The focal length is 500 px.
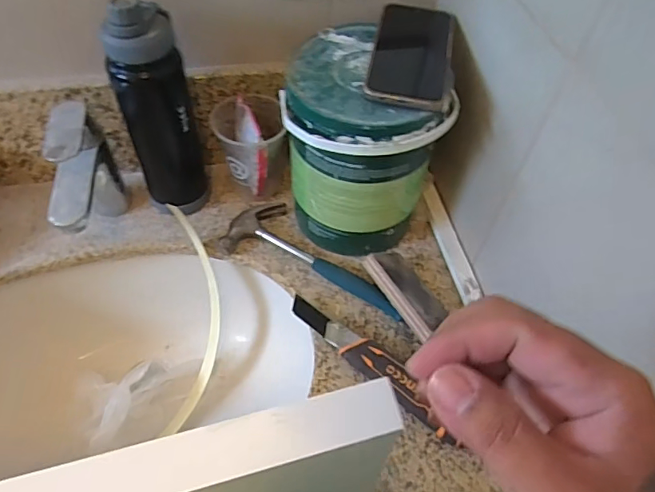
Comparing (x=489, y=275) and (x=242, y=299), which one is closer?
(x=489, y=275)

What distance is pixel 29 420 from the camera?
0.628 m

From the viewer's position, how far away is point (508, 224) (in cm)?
51.9

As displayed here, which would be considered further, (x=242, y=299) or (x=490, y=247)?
(x=242, y=299)

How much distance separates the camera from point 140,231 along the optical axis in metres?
0.654

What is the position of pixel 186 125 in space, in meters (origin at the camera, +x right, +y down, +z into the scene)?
(-0.162, -0.138, 0.570)

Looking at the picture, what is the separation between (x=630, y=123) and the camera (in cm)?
36.8

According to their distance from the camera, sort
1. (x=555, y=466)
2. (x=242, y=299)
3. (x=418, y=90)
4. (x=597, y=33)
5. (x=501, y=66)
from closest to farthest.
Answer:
(x=555, y=466)
(x=597, y=33)
(x=501, y=66)
(x=418, y=90)
(x=242, y=299)

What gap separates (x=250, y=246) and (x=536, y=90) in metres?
0.375

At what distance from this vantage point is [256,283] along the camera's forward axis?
0.716 m

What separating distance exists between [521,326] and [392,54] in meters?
0.549

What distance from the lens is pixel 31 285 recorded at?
0.650 m

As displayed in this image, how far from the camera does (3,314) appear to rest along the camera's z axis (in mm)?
629

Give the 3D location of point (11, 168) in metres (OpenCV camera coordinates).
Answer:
(-0.425, -0.104, 0.668)

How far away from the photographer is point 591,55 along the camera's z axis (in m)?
0.374

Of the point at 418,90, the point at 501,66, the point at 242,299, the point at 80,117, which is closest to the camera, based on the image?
the point at 501,66

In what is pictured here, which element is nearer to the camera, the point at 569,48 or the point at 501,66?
the point at 569,48

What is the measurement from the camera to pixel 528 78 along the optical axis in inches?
17.58

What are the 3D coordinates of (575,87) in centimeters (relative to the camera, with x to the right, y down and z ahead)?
(19.4, -12.4, 38.8)

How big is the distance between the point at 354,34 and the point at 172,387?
0.526 m

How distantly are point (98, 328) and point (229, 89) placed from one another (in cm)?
37.9

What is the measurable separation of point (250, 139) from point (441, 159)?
10.48 inches
